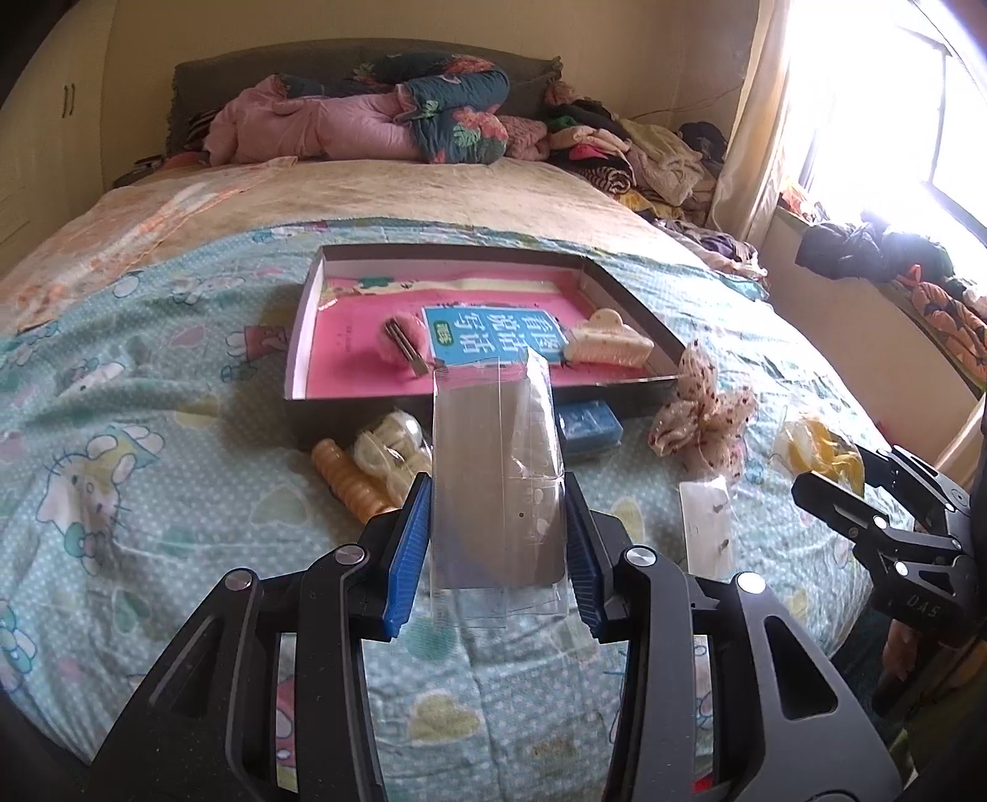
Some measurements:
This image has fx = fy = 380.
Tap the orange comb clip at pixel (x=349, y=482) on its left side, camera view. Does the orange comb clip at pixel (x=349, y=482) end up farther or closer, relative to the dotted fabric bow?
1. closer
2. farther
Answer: 1
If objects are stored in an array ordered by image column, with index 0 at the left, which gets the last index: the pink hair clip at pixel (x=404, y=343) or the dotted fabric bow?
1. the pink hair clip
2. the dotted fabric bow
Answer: 2
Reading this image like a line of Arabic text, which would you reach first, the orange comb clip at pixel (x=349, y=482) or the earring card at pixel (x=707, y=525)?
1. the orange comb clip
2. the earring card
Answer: 2
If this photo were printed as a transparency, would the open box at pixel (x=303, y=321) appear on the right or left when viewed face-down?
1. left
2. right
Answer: 2
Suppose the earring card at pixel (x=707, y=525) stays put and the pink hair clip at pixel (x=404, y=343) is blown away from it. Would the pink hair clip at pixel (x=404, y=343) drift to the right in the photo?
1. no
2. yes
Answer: 1
